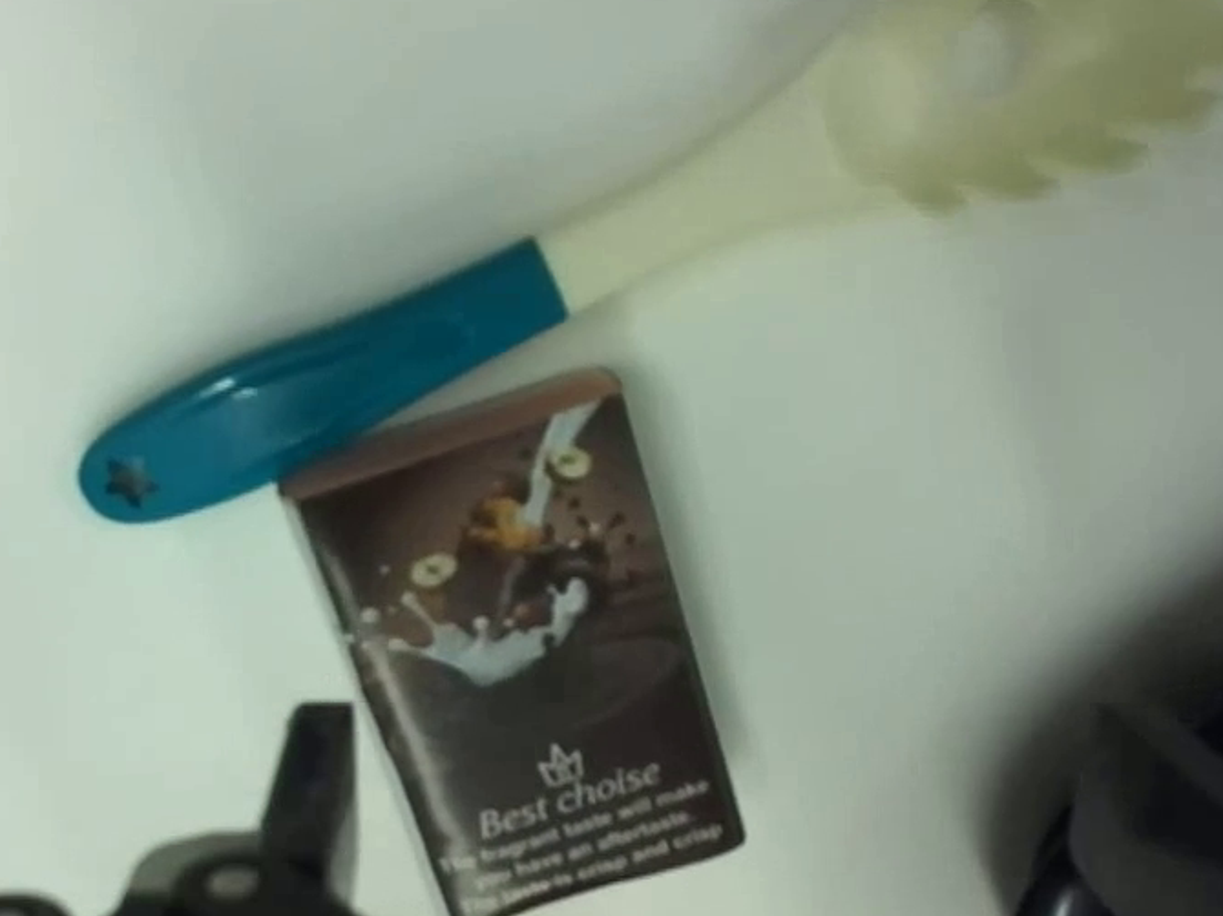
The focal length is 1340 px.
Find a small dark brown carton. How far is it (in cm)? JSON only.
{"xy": [475, 519], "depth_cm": 18.0}
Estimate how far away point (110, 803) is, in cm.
21.3
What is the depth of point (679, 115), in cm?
18.1
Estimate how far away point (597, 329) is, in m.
0.191
